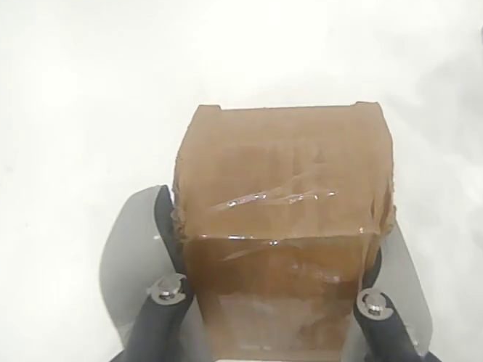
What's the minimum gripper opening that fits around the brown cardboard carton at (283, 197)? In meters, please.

0.060 m

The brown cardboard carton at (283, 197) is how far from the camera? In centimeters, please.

10.3 cm

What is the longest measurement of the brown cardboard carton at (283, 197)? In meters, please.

0.093 m

